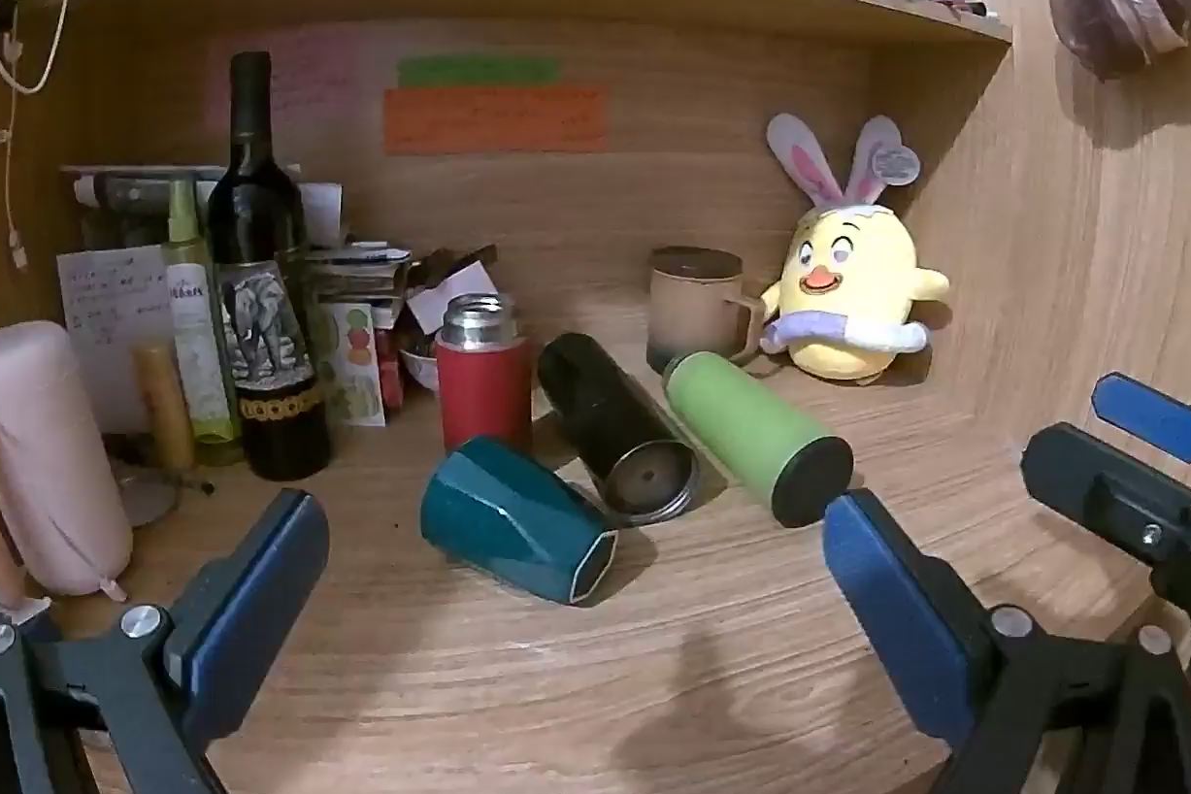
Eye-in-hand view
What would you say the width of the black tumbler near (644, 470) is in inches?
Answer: ~2.3 in
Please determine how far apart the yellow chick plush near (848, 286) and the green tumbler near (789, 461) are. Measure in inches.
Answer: ~9.9 in
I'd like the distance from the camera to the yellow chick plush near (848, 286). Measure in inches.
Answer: ~20.3 in
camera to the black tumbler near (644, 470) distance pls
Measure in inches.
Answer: ~14.2 in
